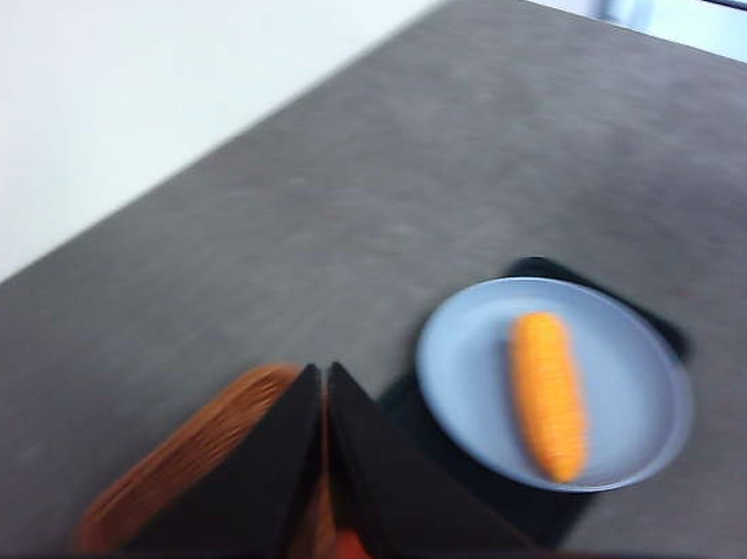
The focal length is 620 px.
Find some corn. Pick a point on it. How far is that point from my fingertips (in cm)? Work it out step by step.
Where the fingertips would meet: at (329, 380), depth ≈ 12.3 cm
Corn: at (550, 407), depth ≈ 48.0 cm
Forward = object depth − fingertip depth = 48.0 − 12.3 = 35.7 cm
Right of the fingertips ≈ 17.3 cm
Down from the fingertips ≈ 10.6 cm
Total distance = √(forward² + right² + down²) = √(35.7² + 17.3² + 10.6²) = 41.1 cm
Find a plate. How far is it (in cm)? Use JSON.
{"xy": [635, 384], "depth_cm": 52.2}
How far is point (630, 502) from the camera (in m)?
0.46
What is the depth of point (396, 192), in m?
0.74
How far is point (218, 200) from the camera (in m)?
0.76
